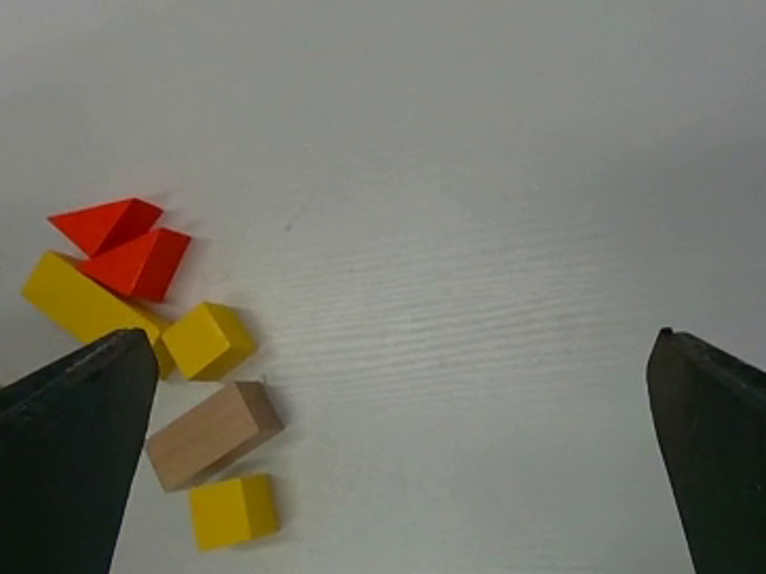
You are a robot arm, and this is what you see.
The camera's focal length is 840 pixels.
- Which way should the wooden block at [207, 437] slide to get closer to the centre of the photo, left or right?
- Right.
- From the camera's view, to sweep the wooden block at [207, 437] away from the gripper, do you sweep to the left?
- Yes.
